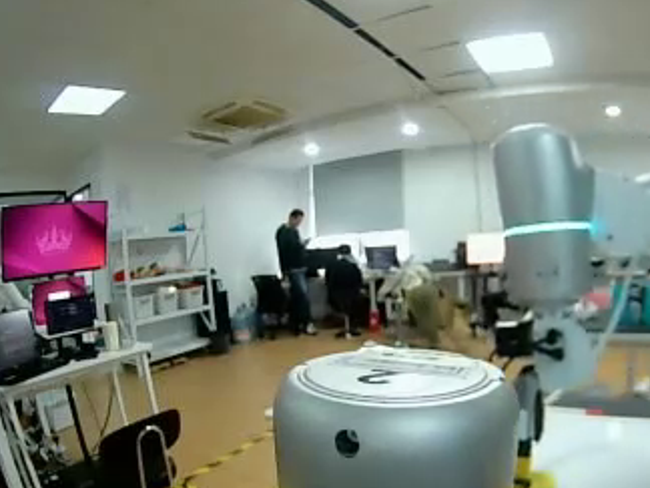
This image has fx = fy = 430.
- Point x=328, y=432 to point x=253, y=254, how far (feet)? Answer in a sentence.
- Point x=328, y=432 and point x=253, y=254 are 18.8 feet apart.
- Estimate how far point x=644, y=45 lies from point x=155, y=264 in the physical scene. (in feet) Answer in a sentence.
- From point x=155, y=264 to point x=644, y=45 it is 17.6 feet.
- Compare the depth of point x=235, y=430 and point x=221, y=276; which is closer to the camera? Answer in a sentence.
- Of the two, point x=235, y=430 and point x=221, y=276, the one nearest the camera is point x=235, y=430.
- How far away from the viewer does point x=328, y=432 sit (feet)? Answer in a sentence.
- The range from the camera to point x=328, y=432 is 0.2 feet.
